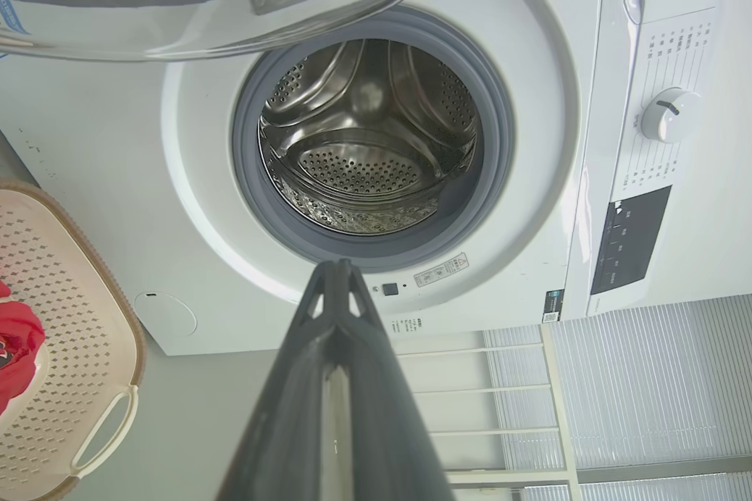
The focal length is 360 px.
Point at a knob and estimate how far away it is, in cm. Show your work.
Position in the image: (674, 109)
Endpoints: (665, 142), (679, 88)
Span in the image = √((679 - 665)² + (142 - 88)²) = 56 px
Physical span ≈ 5.6 cm
Distance from the camera = focal length × physical span / span in the image = 360 × 5.6 / 56 = 36.0 cm
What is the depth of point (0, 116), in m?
0.43
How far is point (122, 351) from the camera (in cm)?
48.0
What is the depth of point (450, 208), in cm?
49.7
